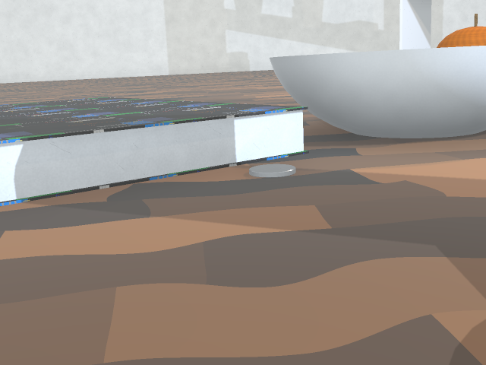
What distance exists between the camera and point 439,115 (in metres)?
0.265

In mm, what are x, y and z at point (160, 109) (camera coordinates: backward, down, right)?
(-284, -37, -42)

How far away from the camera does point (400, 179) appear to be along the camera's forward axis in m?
0.198

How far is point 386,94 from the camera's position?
259mm

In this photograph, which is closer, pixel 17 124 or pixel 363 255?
pixel 363 255

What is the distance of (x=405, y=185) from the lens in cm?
18.9

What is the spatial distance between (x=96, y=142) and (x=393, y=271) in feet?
0.420

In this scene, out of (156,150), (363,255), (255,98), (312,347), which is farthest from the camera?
(255,98)

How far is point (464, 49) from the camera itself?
23.9 centimetres

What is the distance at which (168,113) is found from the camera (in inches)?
10.19

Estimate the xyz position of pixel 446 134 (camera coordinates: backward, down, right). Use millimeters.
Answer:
(-287, -25, 104)

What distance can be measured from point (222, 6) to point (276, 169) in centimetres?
313.2

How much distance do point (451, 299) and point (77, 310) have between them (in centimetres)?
6.7

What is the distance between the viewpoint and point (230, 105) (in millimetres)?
293

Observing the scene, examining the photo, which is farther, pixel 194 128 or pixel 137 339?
pixel 194 128

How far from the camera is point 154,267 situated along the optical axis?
122 millimetres

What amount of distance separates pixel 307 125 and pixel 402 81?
13.0 cm
